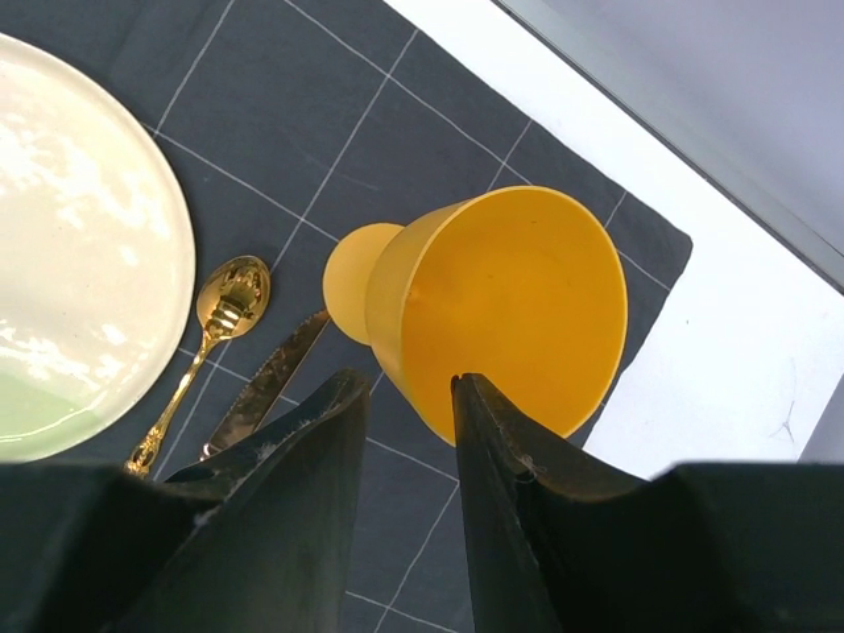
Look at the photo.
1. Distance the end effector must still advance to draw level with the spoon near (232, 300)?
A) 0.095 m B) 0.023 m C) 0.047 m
A
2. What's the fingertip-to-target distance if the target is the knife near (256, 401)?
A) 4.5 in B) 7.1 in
B
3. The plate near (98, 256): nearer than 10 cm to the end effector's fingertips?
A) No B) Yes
A
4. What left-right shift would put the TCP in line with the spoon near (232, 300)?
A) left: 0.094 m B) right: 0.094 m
A
